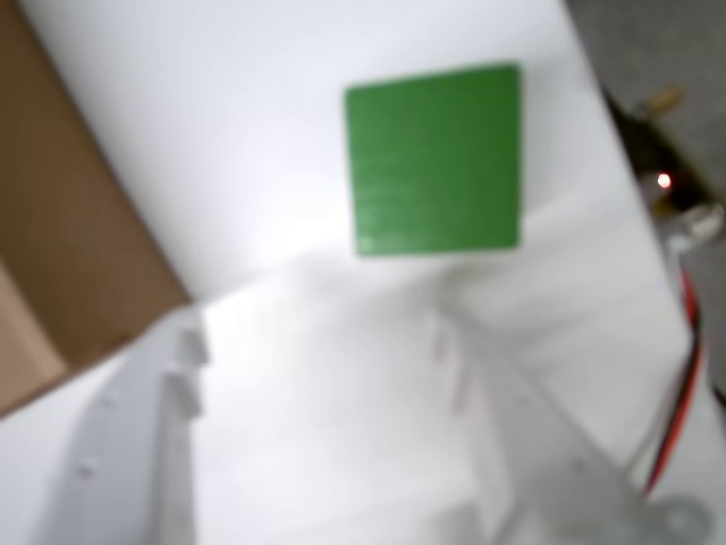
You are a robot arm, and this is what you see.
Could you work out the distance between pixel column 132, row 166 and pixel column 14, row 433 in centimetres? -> 9.9 centimetres
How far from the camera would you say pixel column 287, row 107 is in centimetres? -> 28.2 centimetres
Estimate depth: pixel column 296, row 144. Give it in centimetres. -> 28.5 centimetres
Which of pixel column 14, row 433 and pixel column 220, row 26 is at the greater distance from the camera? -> pixel column 14, row 433
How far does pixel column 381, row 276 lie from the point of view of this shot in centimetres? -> 28.5 centimetres
